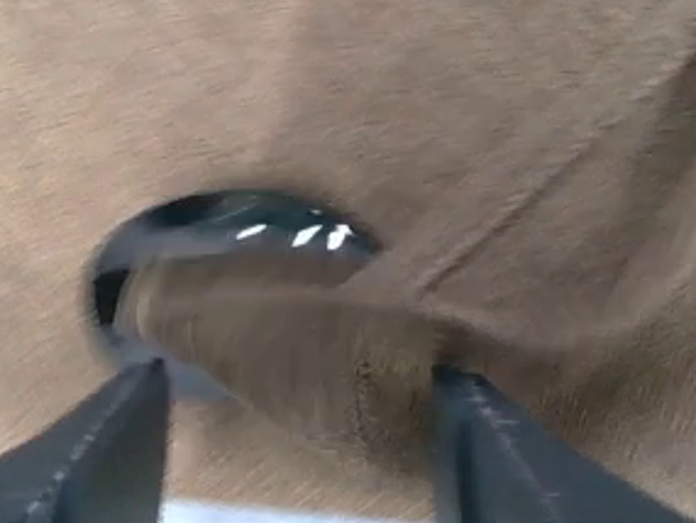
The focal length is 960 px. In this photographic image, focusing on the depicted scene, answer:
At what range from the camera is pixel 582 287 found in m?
0.164

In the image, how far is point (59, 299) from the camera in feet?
0.628

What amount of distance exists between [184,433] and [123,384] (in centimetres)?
5.1

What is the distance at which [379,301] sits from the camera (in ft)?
0.525

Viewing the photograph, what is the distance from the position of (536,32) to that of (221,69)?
5.7 centimetres

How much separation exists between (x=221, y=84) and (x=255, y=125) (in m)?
0.010

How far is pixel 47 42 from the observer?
18.5 centimetres

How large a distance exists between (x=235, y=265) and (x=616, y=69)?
7.3 cm

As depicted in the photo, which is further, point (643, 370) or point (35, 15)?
point (35, 15)

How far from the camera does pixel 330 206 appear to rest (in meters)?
0.177

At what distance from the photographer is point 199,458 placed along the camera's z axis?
18.3cm

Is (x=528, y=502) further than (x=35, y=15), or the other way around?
(x=35, y=15)

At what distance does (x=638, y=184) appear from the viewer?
16.3 centimetres

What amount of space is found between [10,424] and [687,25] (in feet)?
0.497

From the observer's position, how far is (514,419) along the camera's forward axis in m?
0.120

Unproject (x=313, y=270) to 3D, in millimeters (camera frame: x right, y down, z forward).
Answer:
(-6, 2, 166)

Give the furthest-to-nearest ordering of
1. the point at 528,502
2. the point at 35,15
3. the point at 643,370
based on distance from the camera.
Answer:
the point at 35,15
the point at 643,370
the point at 528,502

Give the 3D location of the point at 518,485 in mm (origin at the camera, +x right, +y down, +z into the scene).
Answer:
(17, 23, 97)

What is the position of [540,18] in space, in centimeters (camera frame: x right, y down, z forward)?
(3.3, -4.1, 16.5)

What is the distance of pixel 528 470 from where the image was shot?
101 millimetres

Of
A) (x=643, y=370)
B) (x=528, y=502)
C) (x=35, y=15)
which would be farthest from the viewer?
(x=35, y=15)

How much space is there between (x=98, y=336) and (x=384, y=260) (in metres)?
0.052
